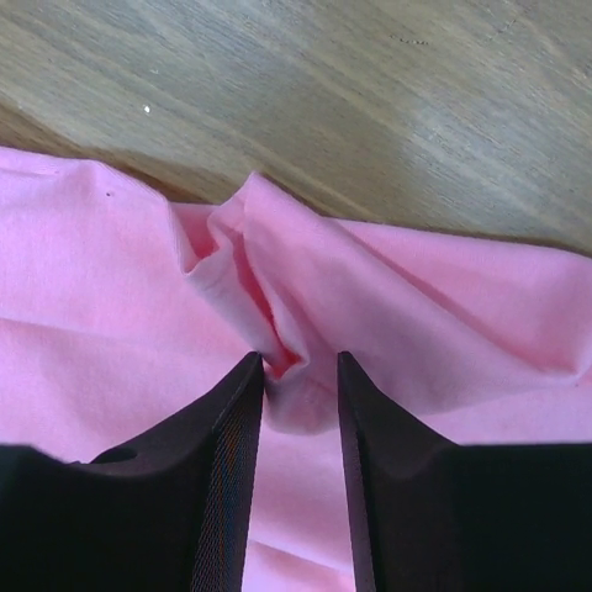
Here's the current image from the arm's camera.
> How far does the pink cloth at pixel (86, 302) sit from the gripper fingertips? Reply in plain English.
The pink cloth at pixel (86, 302) sits 7.1 cm from the gripper's fingertips.
